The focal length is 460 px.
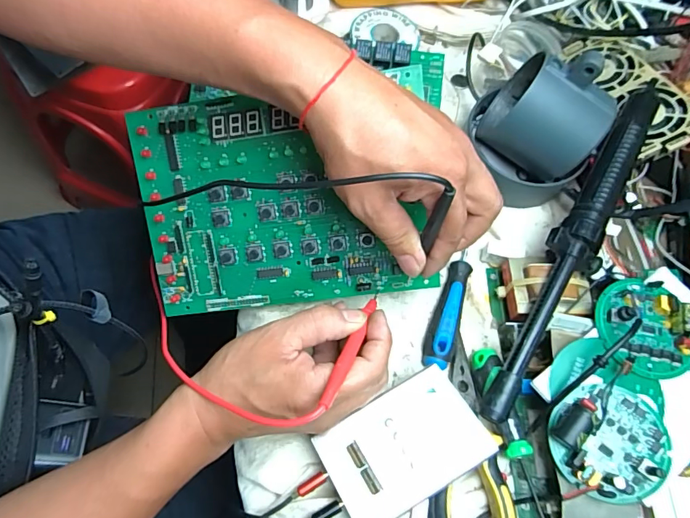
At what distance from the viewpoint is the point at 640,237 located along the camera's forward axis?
1.452ft

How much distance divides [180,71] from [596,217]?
1.011 ft

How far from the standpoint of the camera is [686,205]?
0.365 m

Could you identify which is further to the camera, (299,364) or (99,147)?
(99,147)

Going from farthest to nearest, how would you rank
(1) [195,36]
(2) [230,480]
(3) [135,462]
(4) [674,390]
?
1. (2) [230,480]
2. (4) [674,390]
3. (3) [135,462]
4. (1) [195,36]

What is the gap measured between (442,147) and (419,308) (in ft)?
0.549

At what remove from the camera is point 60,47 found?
10.16 inches

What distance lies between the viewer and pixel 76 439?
33.3 cm

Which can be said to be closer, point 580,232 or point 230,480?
point 580,232

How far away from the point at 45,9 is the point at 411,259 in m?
0.251

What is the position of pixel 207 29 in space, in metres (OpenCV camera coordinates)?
(-0.073, -0.122, 0.239)

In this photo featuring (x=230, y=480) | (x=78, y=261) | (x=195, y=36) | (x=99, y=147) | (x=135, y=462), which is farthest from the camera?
(x=99, y=147)

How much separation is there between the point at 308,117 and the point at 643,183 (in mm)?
366

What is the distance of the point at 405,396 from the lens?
1.067 feet

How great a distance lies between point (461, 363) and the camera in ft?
1.200

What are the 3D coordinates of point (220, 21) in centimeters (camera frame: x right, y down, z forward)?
(-6.6, -12.5, 23.6)

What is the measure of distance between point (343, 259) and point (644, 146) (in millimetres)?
273

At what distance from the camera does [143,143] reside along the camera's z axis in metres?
0.336

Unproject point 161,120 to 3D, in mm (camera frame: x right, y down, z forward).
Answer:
(-137, -103, 332)

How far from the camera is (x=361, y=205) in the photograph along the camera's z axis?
0.270m

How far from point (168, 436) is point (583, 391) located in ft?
0.917

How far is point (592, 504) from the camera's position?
31.1cm
